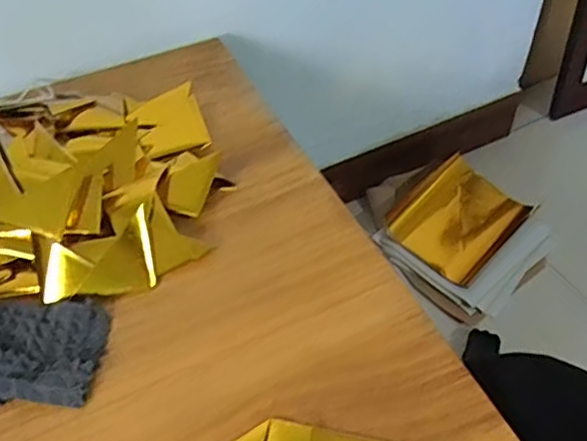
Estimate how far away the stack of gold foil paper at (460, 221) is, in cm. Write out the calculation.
Edges: (489, 180), (418, 258)
Physical size ≈ 21.0 cm
Size in pixels = √((489 − 418)² + (258 − 180)²) = 105 px
Focal length ≈ 600 px
Depth = focal length × physical size ÷ size in pixels = 600 × 21.0 ÷ 105 = 120.0 cm
